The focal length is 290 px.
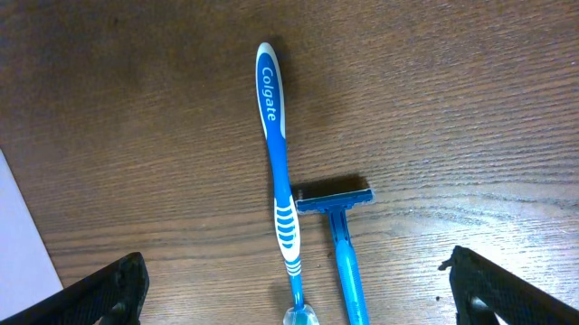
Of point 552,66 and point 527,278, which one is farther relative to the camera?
point 527,278

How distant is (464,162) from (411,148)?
0.092 feet

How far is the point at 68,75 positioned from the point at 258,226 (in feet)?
0.474

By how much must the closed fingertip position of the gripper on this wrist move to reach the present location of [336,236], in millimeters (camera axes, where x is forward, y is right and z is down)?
(60, 27, 5)

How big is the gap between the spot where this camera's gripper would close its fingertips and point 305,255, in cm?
8.6

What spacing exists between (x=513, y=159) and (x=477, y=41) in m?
0.062

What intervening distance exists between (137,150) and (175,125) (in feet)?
0.101

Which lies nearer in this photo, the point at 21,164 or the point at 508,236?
the point at 508,236

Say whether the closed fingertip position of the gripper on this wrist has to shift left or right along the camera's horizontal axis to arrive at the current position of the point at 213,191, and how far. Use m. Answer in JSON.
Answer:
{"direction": "left", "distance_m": 0.044}

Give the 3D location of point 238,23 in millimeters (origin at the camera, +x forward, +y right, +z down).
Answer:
(151, -25, -71)

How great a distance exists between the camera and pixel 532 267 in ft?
0.518

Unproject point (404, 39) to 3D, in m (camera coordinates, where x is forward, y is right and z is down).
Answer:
(0.141, 0.057, -0.059)

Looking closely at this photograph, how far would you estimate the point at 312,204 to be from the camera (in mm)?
157

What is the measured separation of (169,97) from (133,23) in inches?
1.72

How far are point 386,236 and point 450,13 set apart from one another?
118 mm

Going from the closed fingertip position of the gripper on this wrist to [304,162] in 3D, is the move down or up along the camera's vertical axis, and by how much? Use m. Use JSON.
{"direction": "up", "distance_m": 0.034}

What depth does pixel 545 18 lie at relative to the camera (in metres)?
0.131

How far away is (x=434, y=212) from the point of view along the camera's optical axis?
0.521 ft

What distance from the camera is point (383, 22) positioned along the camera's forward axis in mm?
141

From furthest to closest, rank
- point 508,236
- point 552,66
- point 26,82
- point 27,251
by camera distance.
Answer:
1. point 27,251
2. point 26,82
3. point 508,236
4. point 552,66

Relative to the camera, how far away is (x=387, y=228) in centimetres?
16.5

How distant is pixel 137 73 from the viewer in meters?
0.166

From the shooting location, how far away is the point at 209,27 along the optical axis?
0.154 m

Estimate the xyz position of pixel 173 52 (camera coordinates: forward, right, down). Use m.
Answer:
(0.160, -0.062, -0.060)

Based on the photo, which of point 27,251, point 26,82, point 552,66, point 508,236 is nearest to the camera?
point 552,66

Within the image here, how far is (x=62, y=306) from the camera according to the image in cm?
6.2

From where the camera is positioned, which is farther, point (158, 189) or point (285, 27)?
point (158, 189)
